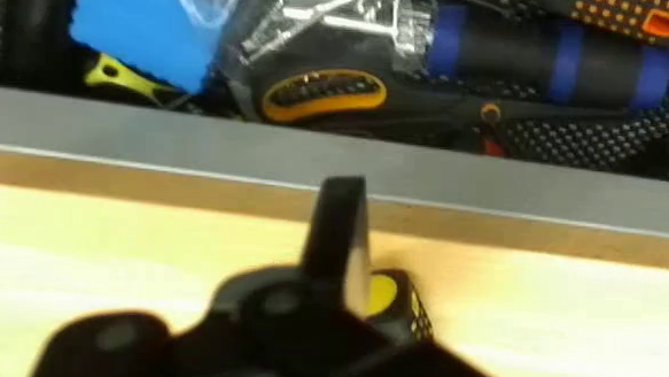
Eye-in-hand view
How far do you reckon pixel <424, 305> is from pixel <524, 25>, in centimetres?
16.1
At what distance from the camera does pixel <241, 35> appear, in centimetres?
44.0
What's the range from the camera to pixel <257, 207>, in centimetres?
36.5
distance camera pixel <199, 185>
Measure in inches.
14.7
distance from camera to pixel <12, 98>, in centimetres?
40.4
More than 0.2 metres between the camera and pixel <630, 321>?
Yep
